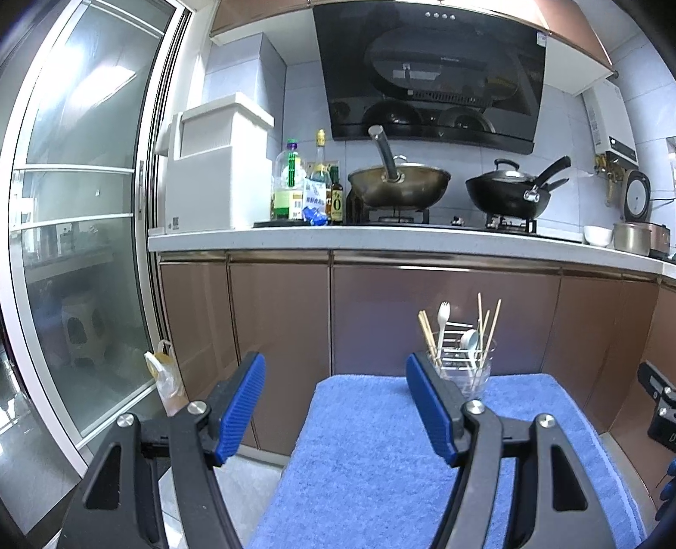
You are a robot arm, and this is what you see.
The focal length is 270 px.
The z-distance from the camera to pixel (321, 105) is one hundred one centimetres.
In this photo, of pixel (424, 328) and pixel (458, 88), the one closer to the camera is pixel (424, 328).
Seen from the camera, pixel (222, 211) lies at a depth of fifty-eight centimetres.
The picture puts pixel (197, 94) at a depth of seventy-five centimetres.
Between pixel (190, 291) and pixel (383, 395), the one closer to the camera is pixel (383, 395).
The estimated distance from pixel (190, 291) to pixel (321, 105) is ninety-four centimetres.
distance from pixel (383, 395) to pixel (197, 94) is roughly one hundred eighteen centimetres
